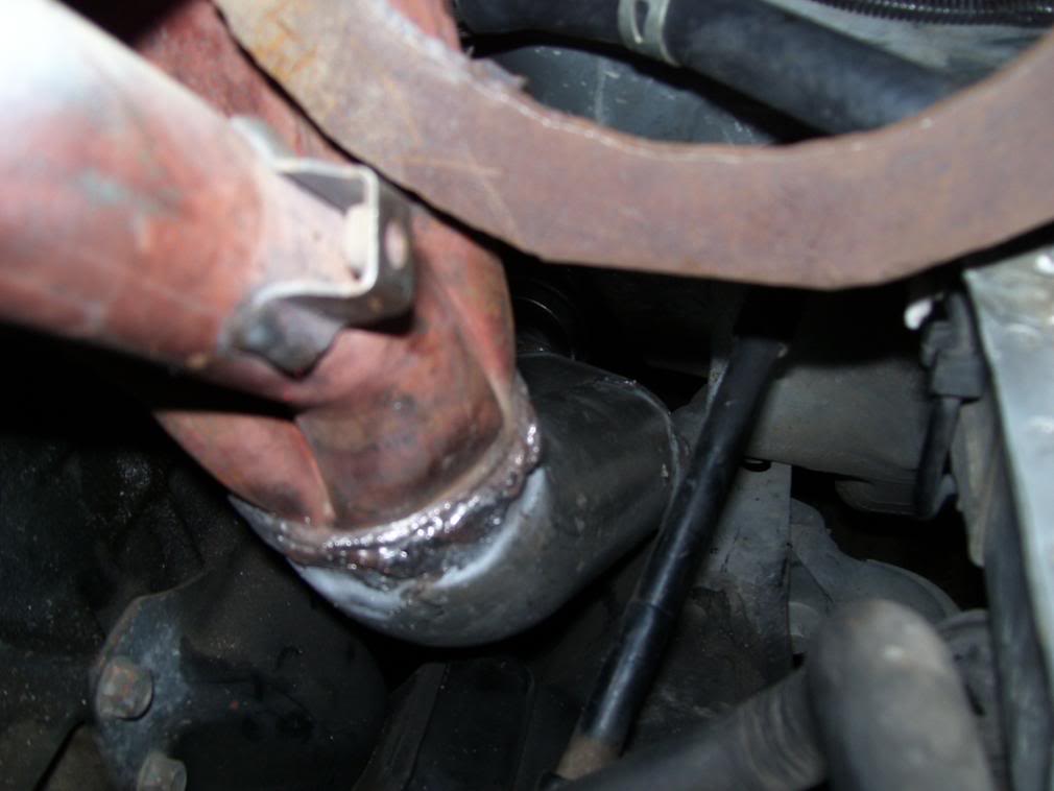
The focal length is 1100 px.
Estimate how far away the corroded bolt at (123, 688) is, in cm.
40.0
